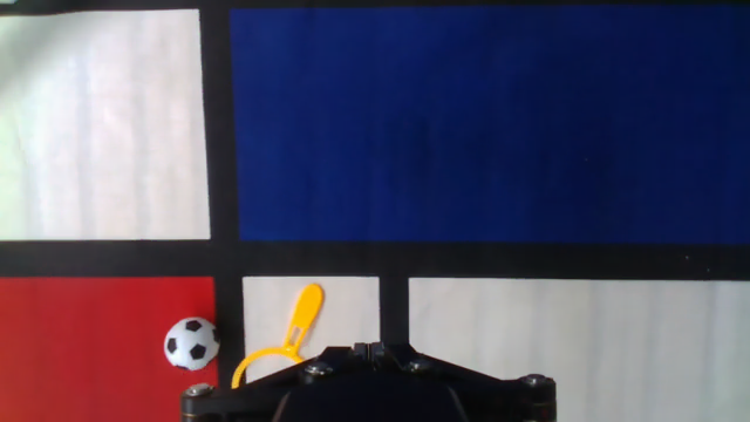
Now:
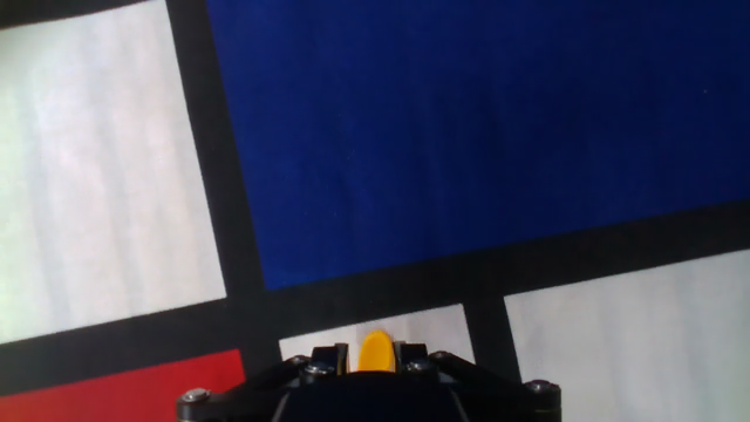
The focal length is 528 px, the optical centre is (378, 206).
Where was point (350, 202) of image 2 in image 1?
[311, 189]
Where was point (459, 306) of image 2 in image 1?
[376, 278]
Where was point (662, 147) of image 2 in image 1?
[544, 193]
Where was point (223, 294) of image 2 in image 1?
[208, 237]
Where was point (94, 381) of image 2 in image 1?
[105, 281]
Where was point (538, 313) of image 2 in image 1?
[430, 294]
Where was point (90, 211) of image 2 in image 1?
[120, 158]
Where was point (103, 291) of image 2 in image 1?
[121, 218]
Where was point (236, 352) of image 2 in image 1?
[211, 279]
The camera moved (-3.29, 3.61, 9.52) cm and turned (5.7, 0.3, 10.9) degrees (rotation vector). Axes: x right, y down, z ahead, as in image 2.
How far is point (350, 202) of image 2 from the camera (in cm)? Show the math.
Match in image 1: (311, 189)
Lens distortion: small
With the camera's turn undone = (311, 189) rotated by (-5.7, -0.3, -10.9) degrees = (311, 255)
Parallax in y = 255 − 202 = 53 px
Pixels from centre = 255 − 206 = 49 px
Depth = (focal length × move down − pixels from centre × move ahead) ÷ parallax = (528 × 3.61 − 49 × 9.52) ÷ 53 = (1906.08 − 466.48) ÷ 53 = 1439.6 ÷ 53 = 27.2 cm
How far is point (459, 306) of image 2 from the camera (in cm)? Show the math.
Match in image 1: (376, 278)
Lens distortion: small
With the camera's turn undone = (376, 278) rotated by (-5.7, -0.3, -10.9) degrees = (392, 331)
Parallax in x = 392 − 459 = -67 px
Pixels from centre = 392 − 378 = 14 px
Depth = (focal length × move right − pixels from centre × move ahead) ÷ parallax = (528 × (-3.29) − 14 × 9.52) ÷ (-67) = (-1737.12 − 133.28) ÷ (-67) = -1870.4 ÷ (-67) = 27.9 cm
